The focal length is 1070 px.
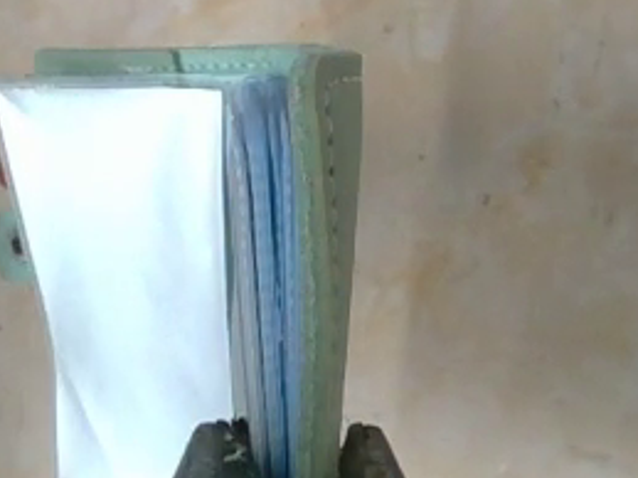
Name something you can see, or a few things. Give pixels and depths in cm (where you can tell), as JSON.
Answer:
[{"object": "credit cards", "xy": [264, 279], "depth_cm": 11.5}, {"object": "green cover", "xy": [341, 227]}]

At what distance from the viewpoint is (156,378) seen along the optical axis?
200 mm

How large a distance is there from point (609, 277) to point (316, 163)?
0.523ft

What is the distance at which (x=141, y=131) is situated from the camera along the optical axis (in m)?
0.188

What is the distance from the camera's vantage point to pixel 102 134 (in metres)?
0.195

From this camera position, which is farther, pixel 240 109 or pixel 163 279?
pixel 163 279

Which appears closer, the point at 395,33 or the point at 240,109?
the point at 240,109

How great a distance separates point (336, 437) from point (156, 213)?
0.267 ft

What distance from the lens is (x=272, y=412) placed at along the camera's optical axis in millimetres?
118

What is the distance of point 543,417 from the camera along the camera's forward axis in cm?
26.7

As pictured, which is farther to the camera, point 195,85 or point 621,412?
point 621,412

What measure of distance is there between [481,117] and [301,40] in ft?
0.285

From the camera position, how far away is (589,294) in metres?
0.260

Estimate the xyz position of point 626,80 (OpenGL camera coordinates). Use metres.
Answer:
(0.074, 0.038, -0.257)

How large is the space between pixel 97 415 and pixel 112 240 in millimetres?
39

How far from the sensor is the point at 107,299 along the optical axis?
0.205 meters

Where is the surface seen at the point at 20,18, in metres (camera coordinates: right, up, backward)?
(-0.146, 0.107, -0.529)

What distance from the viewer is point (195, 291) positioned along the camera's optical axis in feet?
0.615
